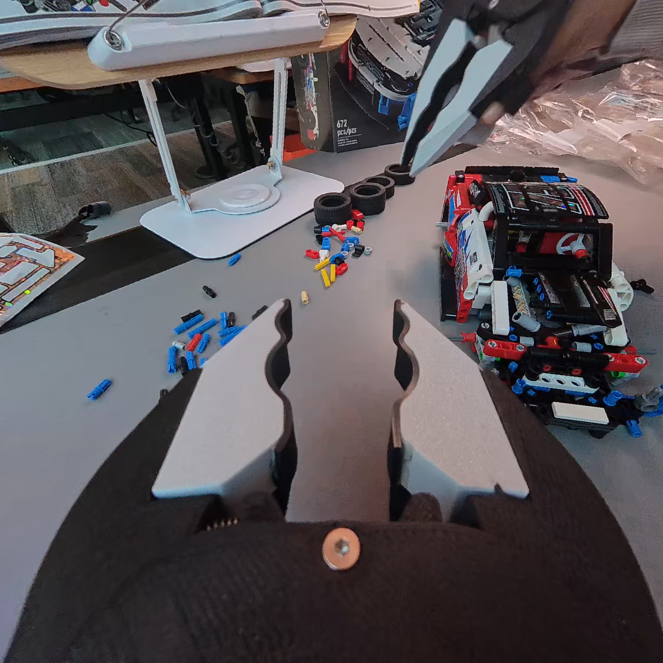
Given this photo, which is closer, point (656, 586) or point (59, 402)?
point (656, 586)

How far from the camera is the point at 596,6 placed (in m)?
0.205

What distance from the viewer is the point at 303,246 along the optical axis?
33.4 centimetres

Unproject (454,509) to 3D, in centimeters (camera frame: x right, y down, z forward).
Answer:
(2.6, 3.7, 6.4)

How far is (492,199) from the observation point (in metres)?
0.233

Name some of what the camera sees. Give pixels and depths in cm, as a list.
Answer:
- part-built Lego car (537, 282): 19.5 cm
- white book stand (244, 209): 38.5 cm
- grey table (334, 364): 22.4 cm
- sticker sheet (4, 279): 29.4 cm
- Lego box (354, 100): 48.2 cm

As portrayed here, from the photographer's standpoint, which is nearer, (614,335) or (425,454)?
(425,454)

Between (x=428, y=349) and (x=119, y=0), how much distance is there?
0.321 metres

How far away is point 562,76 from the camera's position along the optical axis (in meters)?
0.246

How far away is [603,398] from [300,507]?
0.581 ft

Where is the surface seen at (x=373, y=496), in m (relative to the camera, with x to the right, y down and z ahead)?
(0.022, 0.086, 0.163)

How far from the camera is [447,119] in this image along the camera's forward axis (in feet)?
0.799

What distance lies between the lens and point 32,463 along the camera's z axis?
0.191 meters

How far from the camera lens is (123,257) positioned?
342 mm

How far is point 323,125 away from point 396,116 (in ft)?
0.397

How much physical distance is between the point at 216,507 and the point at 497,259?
0.721 ft

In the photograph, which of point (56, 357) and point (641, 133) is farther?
point (641, 133)

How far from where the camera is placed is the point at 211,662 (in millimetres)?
40
